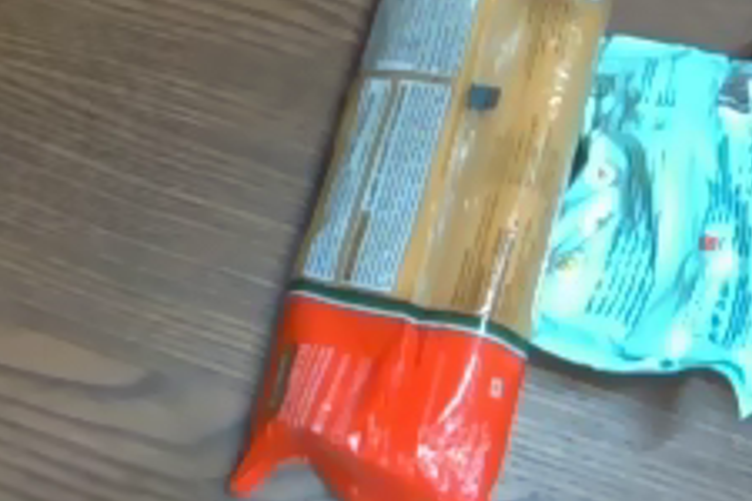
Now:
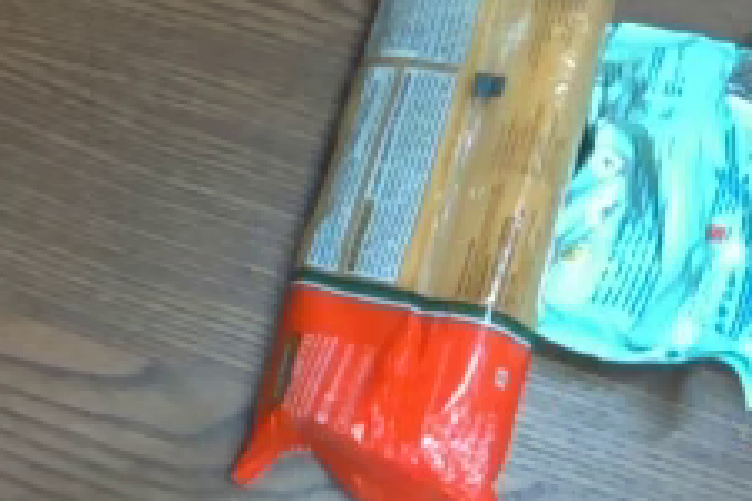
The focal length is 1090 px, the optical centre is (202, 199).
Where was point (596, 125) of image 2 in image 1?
[590, 136]
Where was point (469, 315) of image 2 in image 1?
[464, 325]
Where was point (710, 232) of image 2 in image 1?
[703, 242]
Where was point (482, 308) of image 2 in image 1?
[477, 318]
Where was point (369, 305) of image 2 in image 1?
[365, 315]
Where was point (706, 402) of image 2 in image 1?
[700, 412]
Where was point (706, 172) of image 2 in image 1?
[699, 183]
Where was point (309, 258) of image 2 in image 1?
[305, 269]
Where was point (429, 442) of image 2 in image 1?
[424, 452]
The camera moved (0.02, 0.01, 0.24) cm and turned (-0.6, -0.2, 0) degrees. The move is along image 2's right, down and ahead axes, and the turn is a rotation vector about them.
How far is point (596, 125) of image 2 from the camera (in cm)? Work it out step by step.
Match in image 1: (590, 136)
Lens distortion: small
Corrected for the turn = (590, 136) rotated by (0.6, 0.2, 0) degrees = (595, 124)
Disparity in x = 595 − 596 = -1 px, too small to triangulate
Depth by eye ≈ 36.3 cm
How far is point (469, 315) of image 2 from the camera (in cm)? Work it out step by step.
Match in image 1: (464, 325)
Lens distortion: small
Corrected for the turn = (464, 325) rotated by (0.6, 0.2, 0) degrees = (468, 314)
Disparity in x = 468 − 469 = -1 px, too small to triangulate
Depth by eye ≈ 32.3 cm
